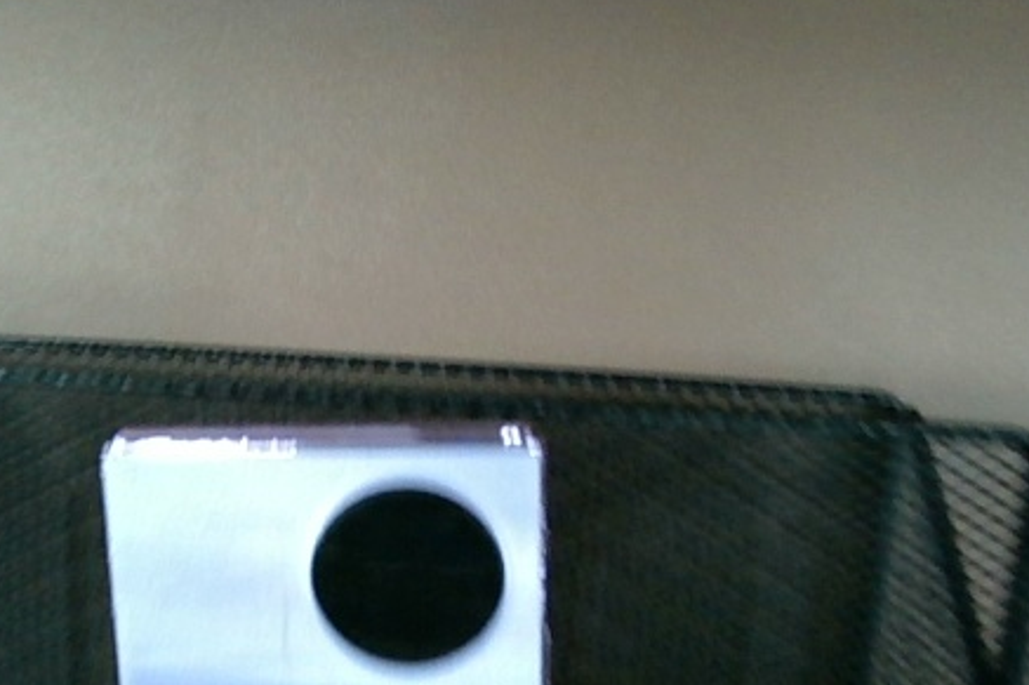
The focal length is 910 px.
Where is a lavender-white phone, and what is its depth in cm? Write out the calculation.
Position in the image: (333, 664)
Opposite edges: (119, 676), (547, 670)
Size in pixels = sqrt((547 - 119)^2 + (676 - 670)^2) = 428 px
Physical size: about 7.3 cm
Depth = focal length * physical size / size in pixels = 910 * 7.3 / 428 = 15.5 cm
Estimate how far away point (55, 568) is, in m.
0.243
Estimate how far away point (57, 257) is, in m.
0.235
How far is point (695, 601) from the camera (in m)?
0.232
